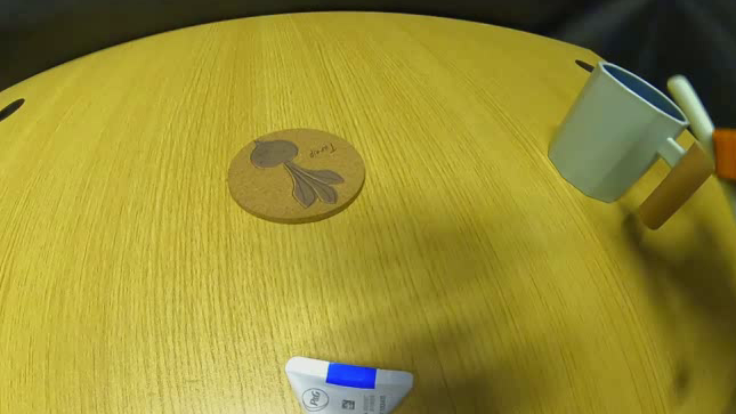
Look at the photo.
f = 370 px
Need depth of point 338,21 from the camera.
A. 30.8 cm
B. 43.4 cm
B.
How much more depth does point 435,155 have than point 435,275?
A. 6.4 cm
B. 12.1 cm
A.
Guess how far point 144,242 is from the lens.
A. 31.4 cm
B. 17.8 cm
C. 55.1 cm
B.
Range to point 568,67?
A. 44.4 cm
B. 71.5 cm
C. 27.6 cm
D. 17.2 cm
A.
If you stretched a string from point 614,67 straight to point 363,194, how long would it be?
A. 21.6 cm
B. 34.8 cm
A.
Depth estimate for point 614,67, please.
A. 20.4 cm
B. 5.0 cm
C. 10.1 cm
A.
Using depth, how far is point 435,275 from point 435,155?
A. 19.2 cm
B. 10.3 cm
B.
